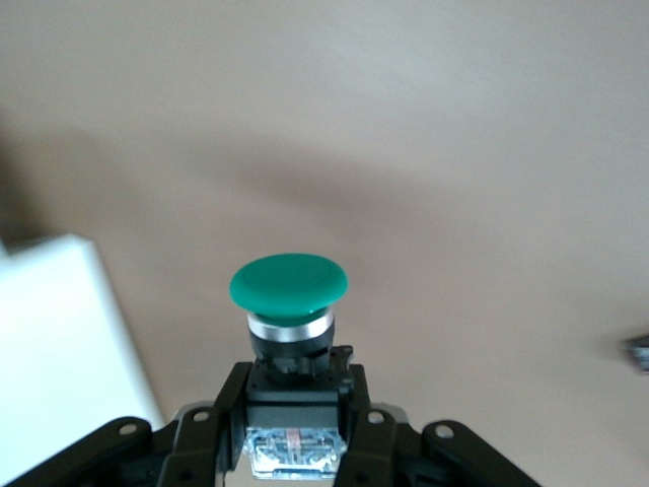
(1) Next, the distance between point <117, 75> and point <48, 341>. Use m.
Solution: ~0.23 m
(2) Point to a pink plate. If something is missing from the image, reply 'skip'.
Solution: skip
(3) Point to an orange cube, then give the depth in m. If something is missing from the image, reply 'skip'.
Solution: skip
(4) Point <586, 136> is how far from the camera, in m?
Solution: ~0.31 m
